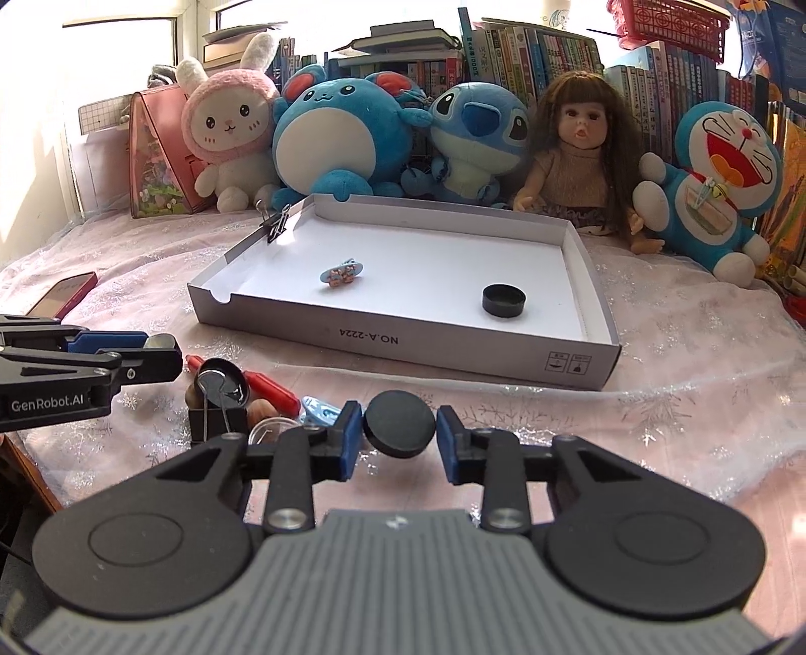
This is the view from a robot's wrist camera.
If the arm swaps the places of the black puck @ 505,301 and the red pen @ 286,403, which way does the black puck @ 505,301 travel in the image, right or left? Answer: left
Suppose the frame gets spun around a half turn. Would the black puck @ 505,301 then be to the left or right of the red pen @ 286,403? Answer: left
Towing the red pen @ 286,403 and the black puck @ 505,301 away from the lens together, is the red pen @ 286,403 the trailing one? Answer: yes
Trimming the image from the top edge downward, which of the black puck @ 505,301 or the red pen @ 286,403 stays visible longer? Answer: the red pen
